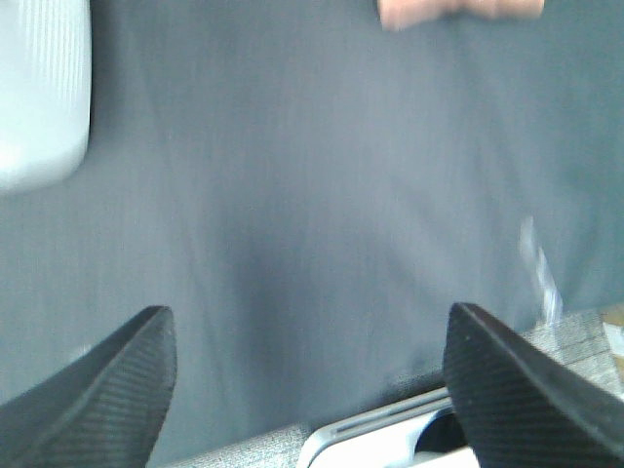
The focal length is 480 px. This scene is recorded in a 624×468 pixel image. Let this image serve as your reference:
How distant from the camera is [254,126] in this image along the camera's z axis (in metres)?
0.430

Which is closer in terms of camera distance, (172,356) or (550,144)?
(172,356)

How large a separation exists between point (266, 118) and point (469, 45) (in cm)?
21.2

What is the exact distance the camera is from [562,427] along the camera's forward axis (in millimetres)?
72

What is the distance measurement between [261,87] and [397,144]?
13.5cm

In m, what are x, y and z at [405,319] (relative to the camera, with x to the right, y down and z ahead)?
(0.081, 0.091, 0.410)

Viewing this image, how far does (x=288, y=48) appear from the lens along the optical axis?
44.9 cm

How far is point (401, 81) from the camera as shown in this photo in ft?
1.497

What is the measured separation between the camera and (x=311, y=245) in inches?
16.33

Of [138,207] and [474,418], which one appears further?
[138,207]

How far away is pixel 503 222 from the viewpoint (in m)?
0.439

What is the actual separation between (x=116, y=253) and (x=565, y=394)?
37.5 cm

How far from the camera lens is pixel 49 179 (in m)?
0.401

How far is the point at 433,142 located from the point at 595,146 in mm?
159

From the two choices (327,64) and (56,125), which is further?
(327,64)

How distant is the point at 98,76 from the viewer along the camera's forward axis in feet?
1.384

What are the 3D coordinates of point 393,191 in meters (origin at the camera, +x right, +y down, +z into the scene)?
(0.075, -0.019, 0.436)

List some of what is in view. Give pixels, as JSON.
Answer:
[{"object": "towel", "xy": [411, 10]}]
